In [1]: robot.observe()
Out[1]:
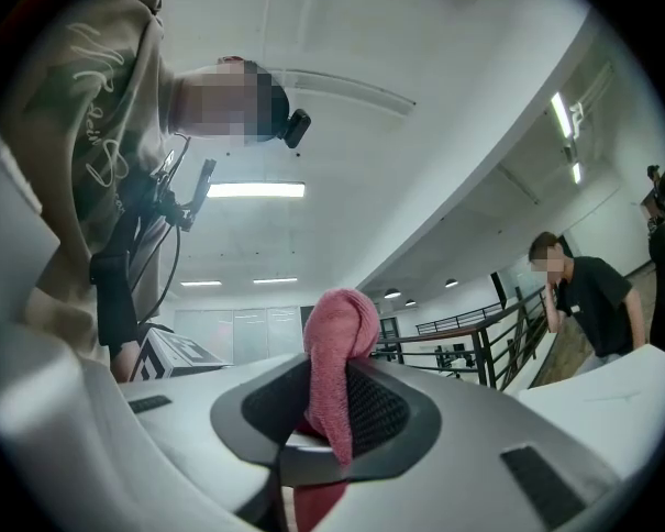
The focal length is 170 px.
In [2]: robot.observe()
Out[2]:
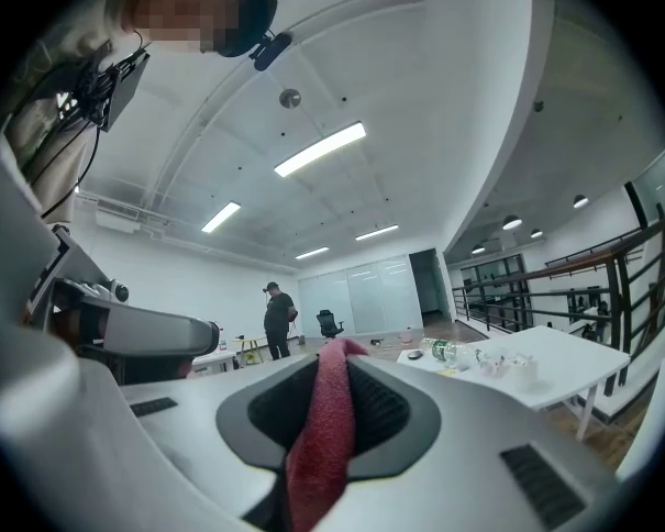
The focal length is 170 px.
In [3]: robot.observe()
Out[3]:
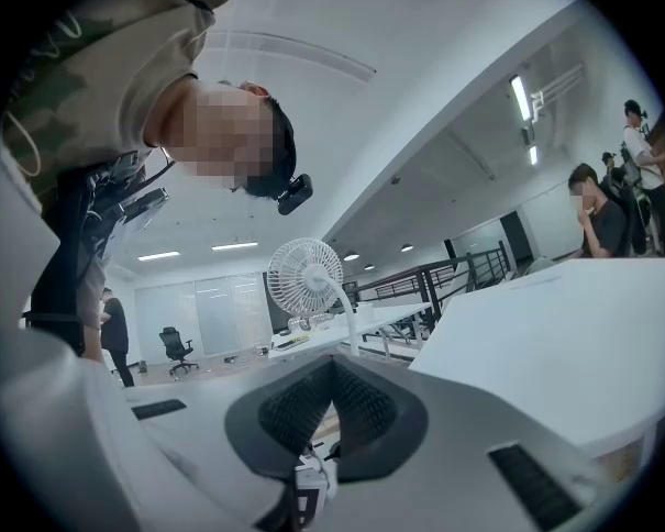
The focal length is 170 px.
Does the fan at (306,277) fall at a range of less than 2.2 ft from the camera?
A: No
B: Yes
B: Yes
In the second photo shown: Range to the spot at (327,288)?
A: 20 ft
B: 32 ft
A: 20 ft
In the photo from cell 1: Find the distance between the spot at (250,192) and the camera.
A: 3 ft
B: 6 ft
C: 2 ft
B: 6 ft
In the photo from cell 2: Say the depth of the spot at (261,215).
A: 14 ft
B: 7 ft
A: 14 ft
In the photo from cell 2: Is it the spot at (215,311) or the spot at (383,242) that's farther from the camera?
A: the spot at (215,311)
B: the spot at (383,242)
B: the spot at (383,242)
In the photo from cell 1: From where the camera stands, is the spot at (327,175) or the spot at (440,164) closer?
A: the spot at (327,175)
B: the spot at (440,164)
B: the spot at (440,164)
